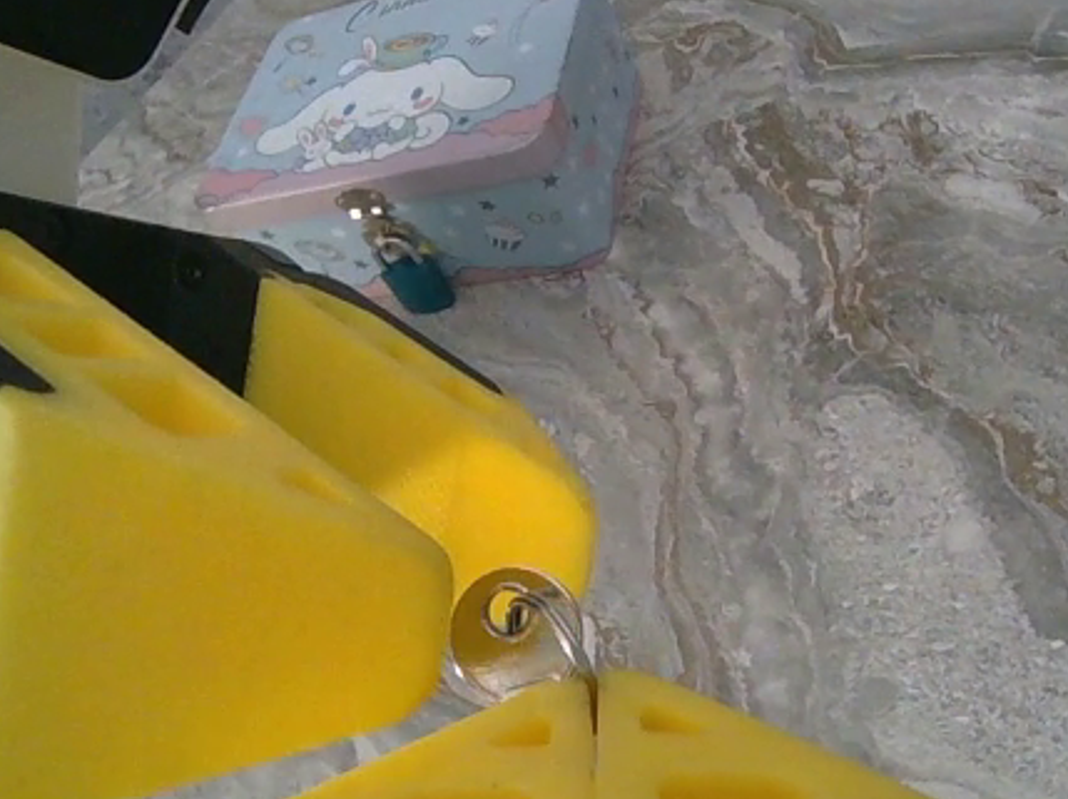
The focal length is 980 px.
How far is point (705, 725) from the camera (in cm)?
8.0
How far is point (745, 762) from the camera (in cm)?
7.3
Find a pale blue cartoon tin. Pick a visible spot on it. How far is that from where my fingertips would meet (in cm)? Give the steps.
Where the fingertips would meet: at (594, 727), depth ≈ 9.3 cm
Pale blue cartoon tin: at (471, 95), depth ≈ 38.9 cm
Forward = object depth - fingertip depth = 38.9 - 9.3 = 29.6 cm
Right of the fingertips ≈ -4.6 cm
Down from the fingertips ≈ -14.1 cm
Straight-line distance = sqrt(forward^2 + right^2 + down^2) = sqrt(29.6^2 + (-4.6)^2 + (-14.1)^2) = 33.1 cm
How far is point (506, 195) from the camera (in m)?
0.383
